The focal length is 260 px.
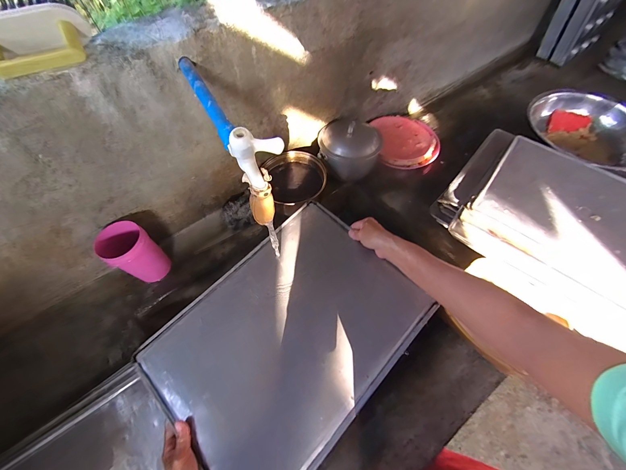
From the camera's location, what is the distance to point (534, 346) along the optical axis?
30.2cm

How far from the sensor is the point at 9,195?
1.335ft

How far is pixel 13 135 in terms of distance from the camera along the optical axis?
0.361 meters

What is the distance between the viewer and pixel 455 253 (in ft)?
2.158

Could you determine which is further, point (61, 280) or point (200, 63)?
point (61, 280)

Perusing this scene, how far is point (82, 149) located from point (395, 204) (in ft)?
2.178

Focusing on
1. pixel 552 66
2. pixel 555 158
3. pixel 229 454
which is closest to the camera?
pixel 229 454

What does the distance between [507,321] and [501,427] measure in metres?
1.063

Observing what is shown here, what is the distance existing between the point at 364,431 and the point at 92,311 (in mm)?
617

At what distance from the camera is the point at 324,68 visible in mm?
592

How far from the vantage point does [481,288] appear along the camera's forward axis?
0.367m

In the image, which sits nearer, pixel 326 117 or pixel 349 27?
pixel 349 27

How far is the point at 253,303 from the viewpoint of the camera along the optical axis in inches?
19.16

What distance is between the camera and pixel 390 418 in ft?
1.582

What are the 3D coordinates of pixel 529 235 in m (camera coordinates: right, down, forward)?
(0.453, 0.001, 0.551)

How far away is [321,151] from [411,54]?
1.238 feet

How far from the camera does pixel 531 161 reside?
25.64 inches

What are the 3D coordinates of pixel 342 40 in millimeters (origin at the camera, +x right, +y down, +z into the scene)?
(63, -417, 566)

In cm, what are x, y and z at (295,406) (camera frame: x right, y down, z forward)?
(-2.7, 27.0, 41.3)

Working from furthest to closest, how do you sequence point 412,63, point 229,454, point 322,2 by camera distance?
point 412,63, point 322,2, point 229,454

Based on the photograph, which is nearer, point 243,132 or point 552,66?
point 243,132

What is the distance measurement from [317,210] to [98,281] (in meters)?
0.544

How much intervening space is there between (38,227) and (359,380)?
61.1 centimetres
